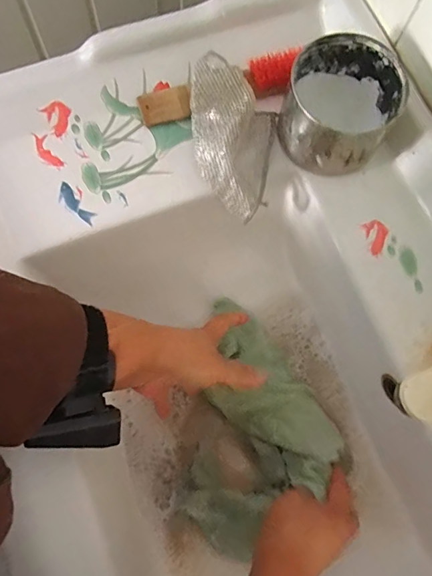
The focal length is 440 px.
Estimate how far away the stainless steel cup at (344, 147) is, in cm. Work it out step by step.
Edge pixels: (343, 32), (343, 175)
True size ≈ 13.2 cm
Size in the image = 175 − 32 = 143 px
Distance = focal length × true size ÷ size in the image = 440 × 13.2 ÷ 143 = 40.6 cm
